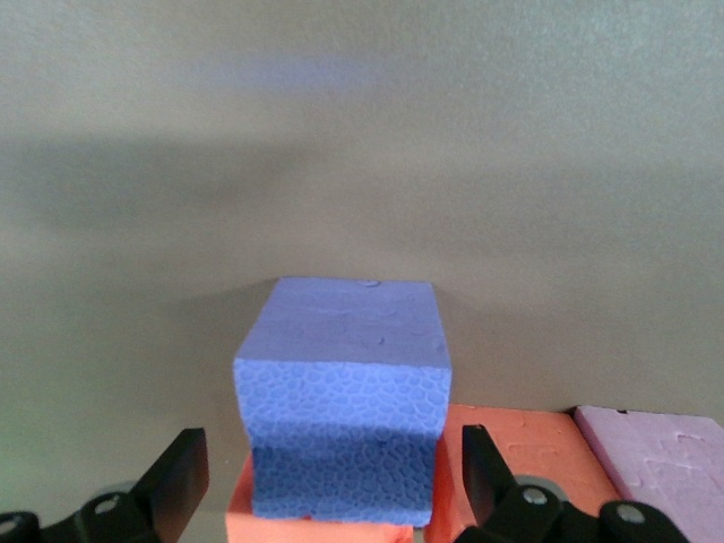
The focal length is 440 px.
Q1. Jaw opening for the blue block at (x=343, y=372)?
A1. 2.3 inches

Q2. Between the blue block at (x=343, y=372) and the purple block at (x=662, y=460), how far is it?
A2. 5.3 inches

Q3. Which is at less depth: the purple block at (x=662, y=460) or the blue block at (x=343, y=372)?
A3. the blue block

